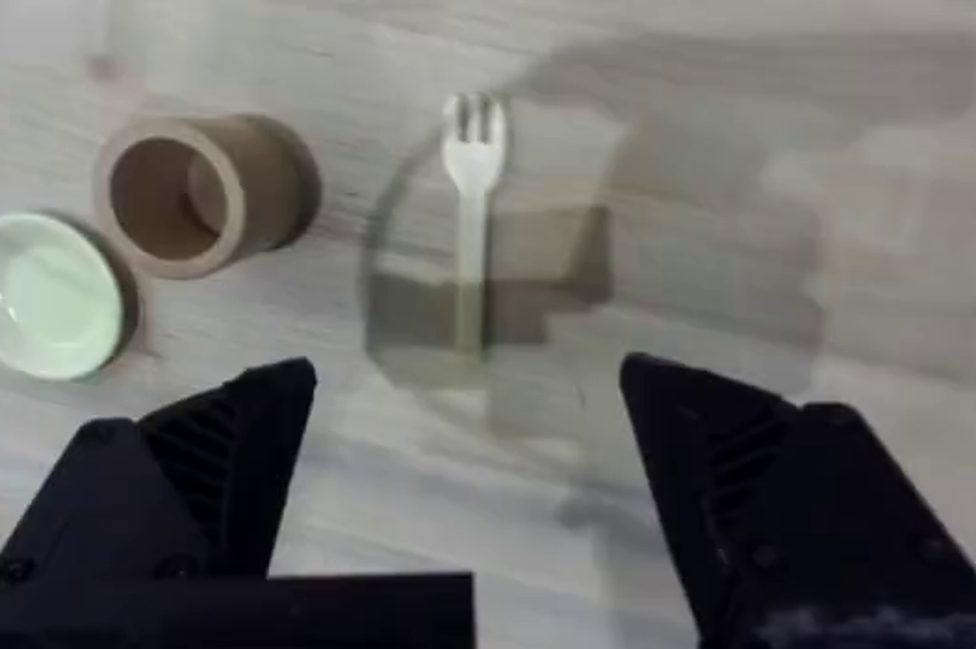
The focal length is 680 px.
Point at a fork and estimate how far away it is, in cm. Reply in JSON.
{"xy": [477, 117], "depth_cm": 27.4}
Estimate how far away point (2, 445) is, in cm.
34.9
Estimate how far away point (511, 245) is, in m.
0.29
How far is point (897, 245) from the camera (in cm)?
27.0
